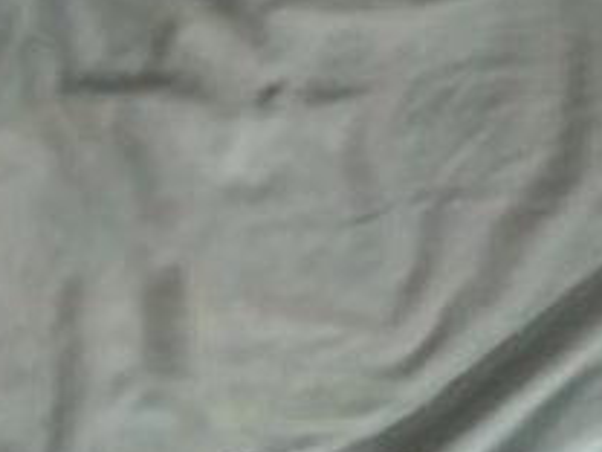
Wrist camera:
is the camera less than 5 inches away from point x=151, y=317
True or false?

false

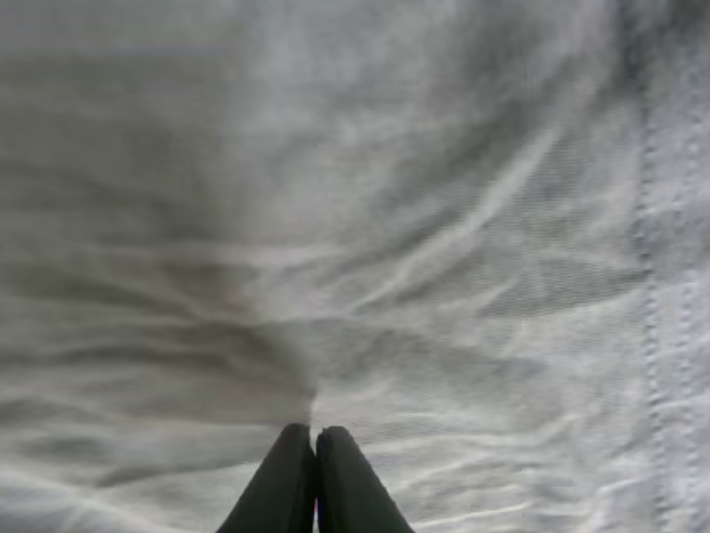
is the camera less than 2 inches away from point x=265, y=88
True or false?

false

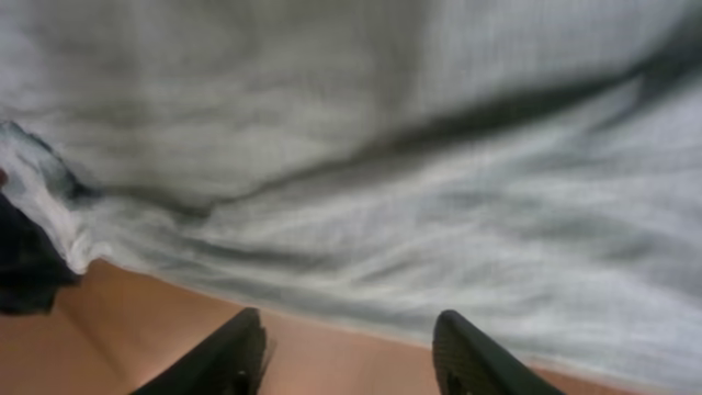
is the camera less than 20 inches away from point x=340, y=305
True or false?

true

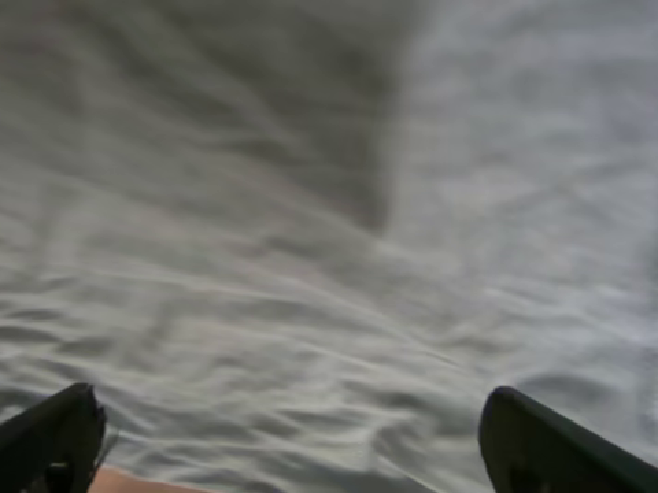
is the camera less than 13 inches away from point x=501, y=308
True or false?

true

